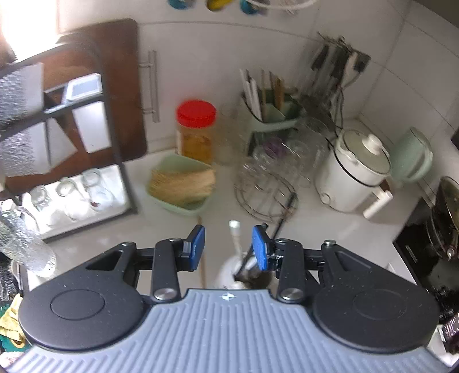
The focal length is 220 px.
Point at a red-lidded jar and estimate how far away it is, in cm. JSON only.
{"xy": [195, 114], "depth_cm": 45.7}
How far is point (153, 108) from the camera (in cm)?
41.5
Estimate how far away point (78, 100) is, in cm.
21.6
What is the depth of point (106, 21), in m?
0.260
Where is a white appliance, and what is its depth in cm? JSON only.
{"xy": [354, 169], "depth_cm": 46.3}
